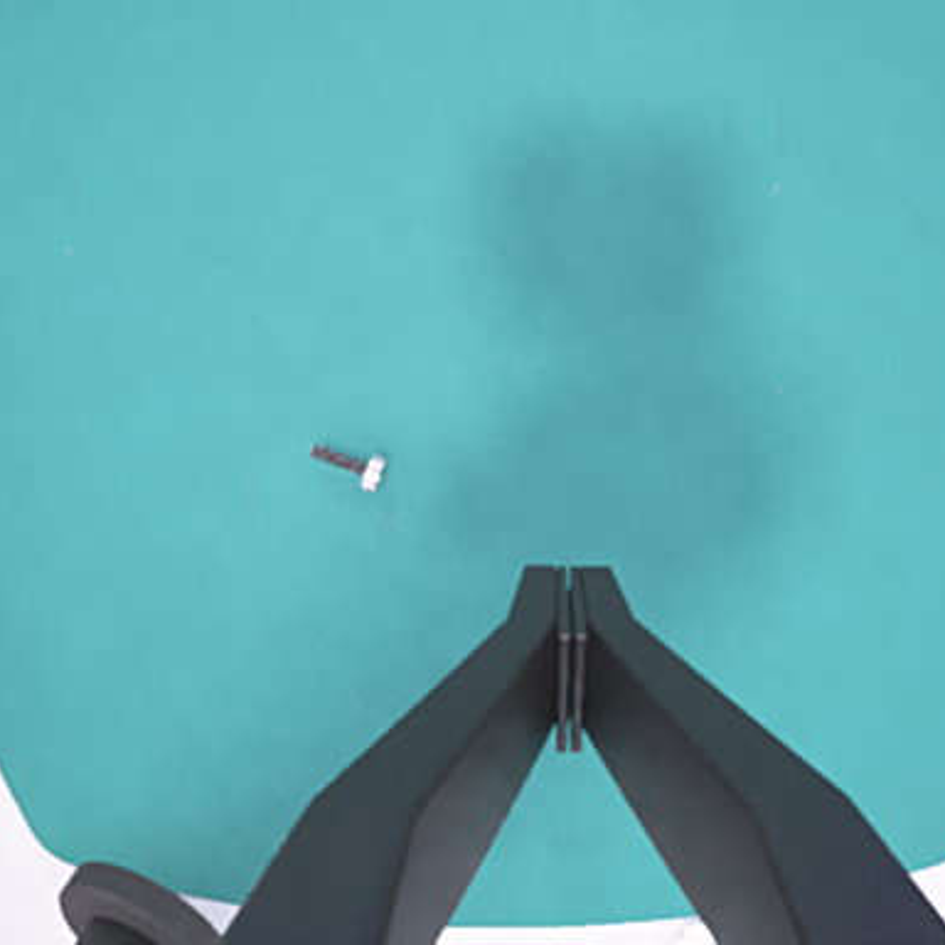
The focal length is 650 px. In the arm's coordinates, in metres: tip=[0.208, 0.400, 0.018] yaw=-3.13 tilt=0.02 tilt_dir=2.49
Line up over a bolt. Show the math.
Bolt: at (353, 466)
Where the gripper would land: (558, 528)
Error right in the picture: about -0.054 m
Error up in the picture: about 0.019 m
Picture right, in the arm's axes = (cos(yaw), sin(yaw)) = (cos(-3.13), sin(-3.13)) = (-1.000, -0.012)
Picture up, in the arm's axes = (-sin(yaw), cos(yaw)) = (0.012, -1.000)
Move = error right * picture right + error up * picture up = -0.054 * (-1.000, -0.012) + 0.019 * (0.012, -1.000) = (0.054, -0.018) m
Goal = tip + move = (0.208, 0.400) + (0.054, -0.018) = (0.262, 0.382) m
Distance to move = sqrt(0.054^2 + (-0.018)^2) = 0.057 m
Lined up to begin with (within 0.02 m)? 0.057 >= 0.02, so no
